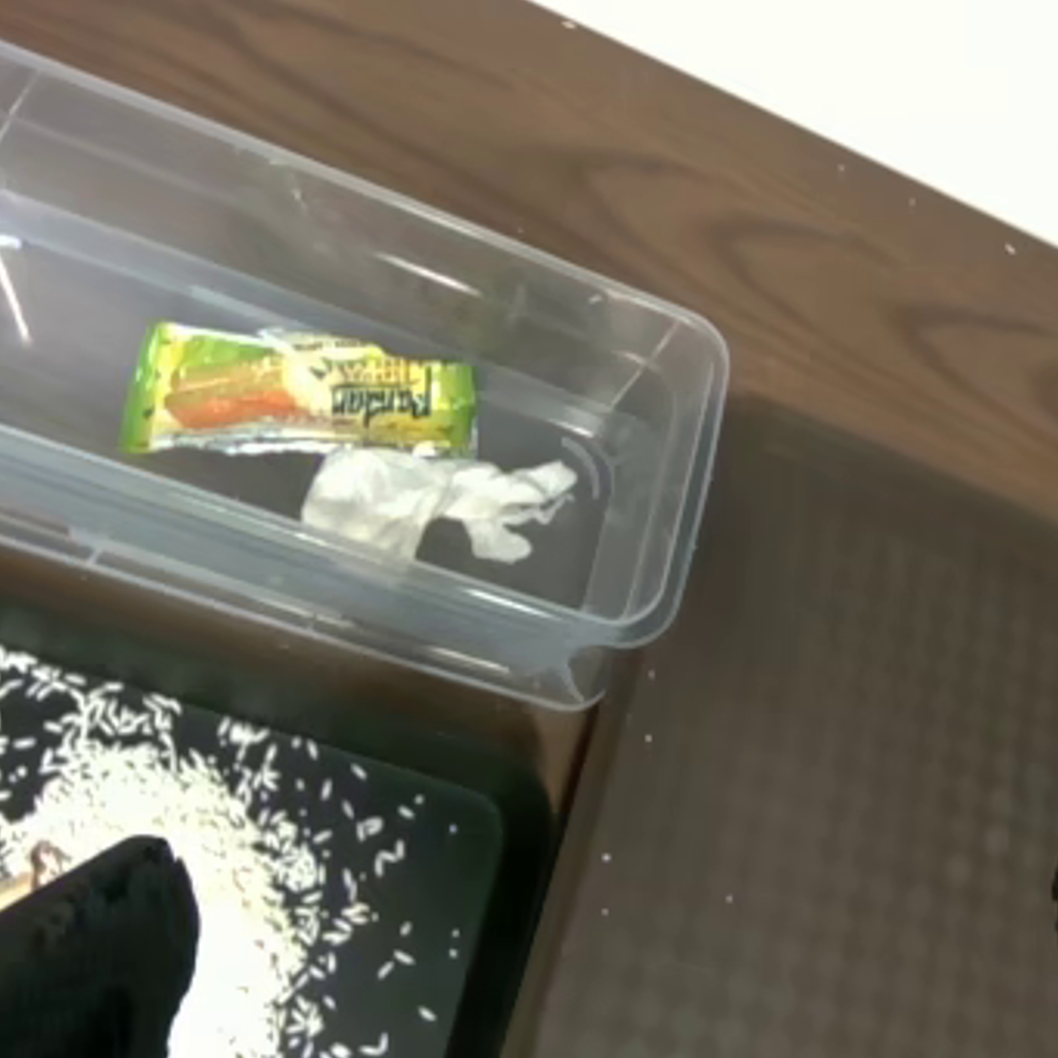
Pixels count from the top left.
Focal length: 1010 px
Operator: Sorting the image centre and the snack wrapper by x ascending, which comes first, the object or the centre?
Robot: the object
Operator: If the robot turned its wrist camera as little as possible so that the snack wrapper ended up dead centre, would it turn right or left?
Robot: left
